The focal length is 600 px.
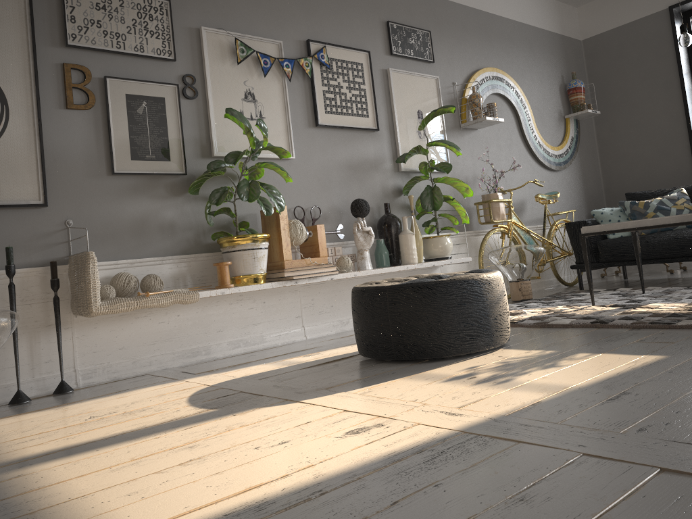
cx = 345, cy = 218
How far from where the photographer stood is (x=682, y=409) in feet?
4.87

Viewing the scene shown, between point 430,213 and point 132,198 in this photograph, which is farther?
point 430,213

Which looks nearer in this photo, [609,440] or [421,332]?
[609,440]

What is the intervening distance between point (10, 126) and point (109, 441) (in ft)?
5.78

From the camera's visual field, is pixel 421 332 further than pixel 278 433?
Yes

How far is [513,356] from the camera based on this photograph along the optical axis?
7.95ft

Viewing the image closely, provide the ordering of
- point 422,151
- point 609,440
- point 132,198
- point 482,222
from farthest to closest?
1. point 482,222
2. point 422,151
3. point 132,198
4. point 609,440

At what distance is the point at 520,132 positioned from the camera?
5683 millimetres

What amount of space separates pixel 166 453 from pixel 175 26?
8.62ft

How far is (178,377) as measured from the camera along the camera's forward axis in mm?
2841

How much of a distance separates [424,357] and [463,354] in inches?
6.6

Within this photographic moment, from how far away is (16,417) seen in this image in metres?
2.33

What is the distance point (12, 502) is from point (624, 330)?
247cm

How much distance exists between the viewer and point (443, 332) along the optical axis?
8.15 feet

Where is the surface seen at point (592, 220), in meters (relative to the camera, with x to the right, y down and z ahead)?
(2.10, 0.02, 5.09)

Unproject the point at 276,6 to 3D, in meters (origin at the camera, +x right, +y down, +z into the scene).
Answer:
(-0.47, -1.42, 3.99)

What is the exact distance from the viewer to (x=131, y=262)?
10.3 feet

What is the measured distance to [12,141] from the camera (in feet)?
9.32

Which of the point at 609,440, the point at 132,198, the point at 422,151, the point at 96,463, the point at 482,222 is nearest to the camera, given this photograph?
the point at 609,440

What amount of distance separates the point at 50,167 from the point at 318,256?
1.54 m

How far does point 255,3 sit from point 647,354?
306cm

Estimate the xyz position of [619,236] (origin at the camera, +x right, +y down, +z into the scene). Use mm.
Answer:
(2244, 150, 4907)

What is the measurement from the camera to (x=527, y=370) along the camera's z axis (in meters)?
2.13
